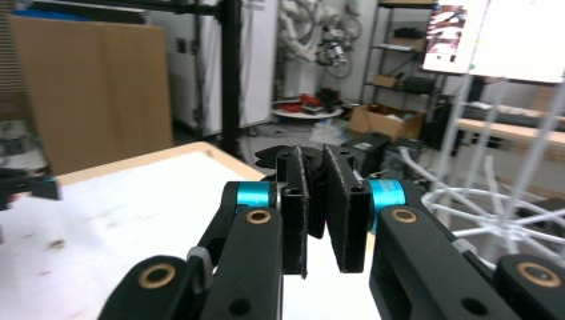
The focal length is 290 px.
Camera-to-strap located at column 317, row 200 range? From the viewpoint of this photo, the strap located at column 317, row 200 is 0.11 metres away.
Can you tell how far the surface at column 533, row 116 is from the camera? In this image, the depth of the surface at column 533, row 116 is roughly 1.32 metres.
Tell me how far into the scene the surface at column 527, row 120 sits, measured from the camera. Relative to the camera, the surface at column 527, row 120 sits at a depth of 1.24 metres.
